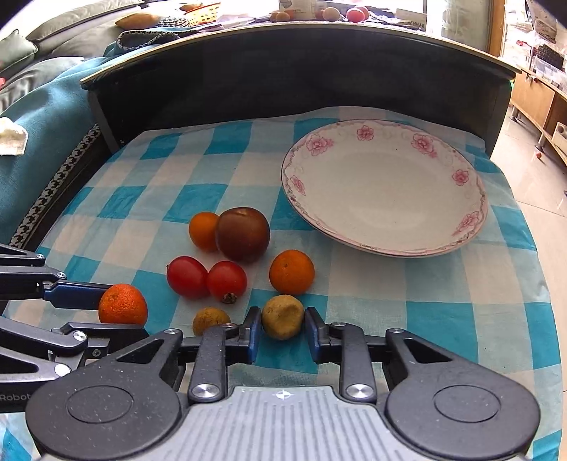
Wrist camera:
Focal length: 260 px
Between the yellow-brown longan at pixel column 282, row 316 and the spot at pixel column 188, row 345, the lens is nearest to the spot at pixel column 188, row 345.
The spot at pixel column 376, row 303 sits 0.170 m from the camera.
The vector from the spot at pixel column 188, row 345 to the yellow-brown longan at pixel column 282, row 316 has a length of 0.069 m.
The spot at pixel column 267, row 111 appears at a camera distance of 0.314 m.
